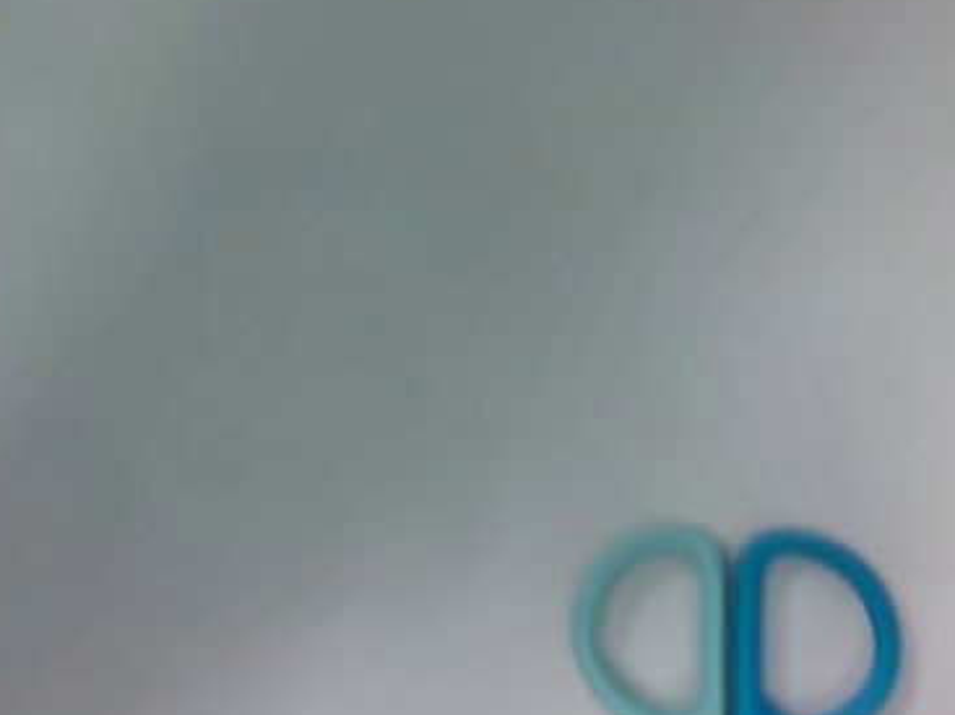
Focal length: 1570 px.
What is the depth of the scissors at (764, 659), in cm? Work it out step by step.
True span: about 5.2 cm
Edges: (578, 659), (899, 659)
Span in the image = 899 - 578 = 321 px
Depth = focal length * true span / span in the image = 1570 * 5.2 / 321 = 25.4 cm
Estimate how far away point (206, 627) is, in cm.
29.4
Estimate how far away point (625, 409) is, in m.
0.28
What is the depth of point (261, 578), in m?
0.29
